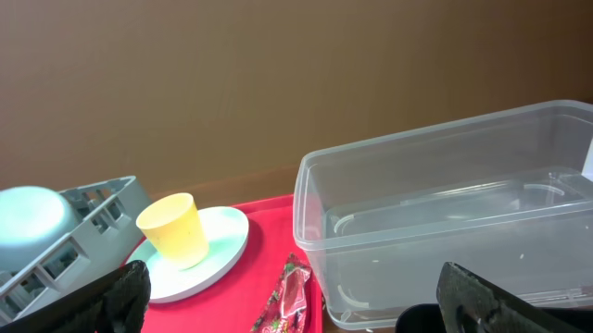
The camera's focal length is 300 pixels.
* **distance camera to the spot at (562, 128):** 33.4 centimeters
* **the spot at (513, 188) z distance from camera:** 36.9 centimeters
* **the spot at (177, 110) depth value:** 60.9 centimeters
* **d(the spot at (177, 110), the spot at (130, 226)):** 24.9 centimeters
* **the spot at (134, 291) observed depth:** 8.6 centimeters
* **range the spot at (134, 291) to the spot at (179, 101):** 57.1 centimeters
